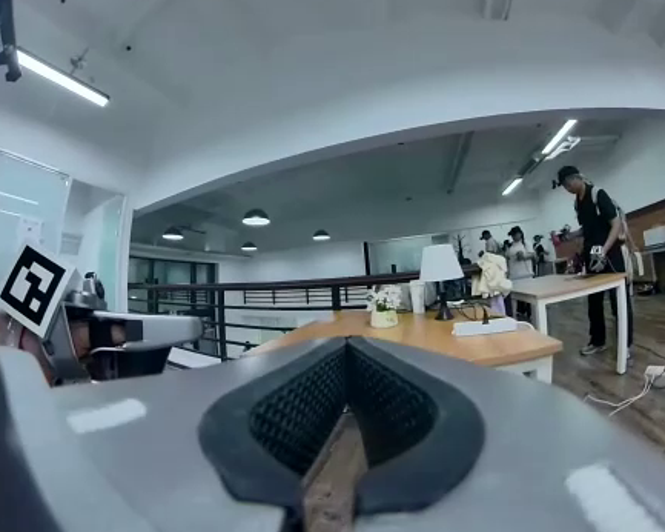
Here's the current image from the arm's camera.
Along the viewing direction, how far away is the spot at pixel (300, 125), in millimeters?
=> Estimated at 1961 millimeters.
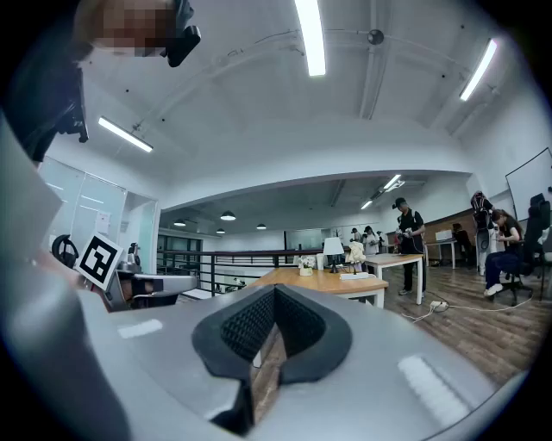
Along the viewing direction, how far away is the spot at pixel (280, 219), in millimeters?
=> Estimated at 6698 millimeters.
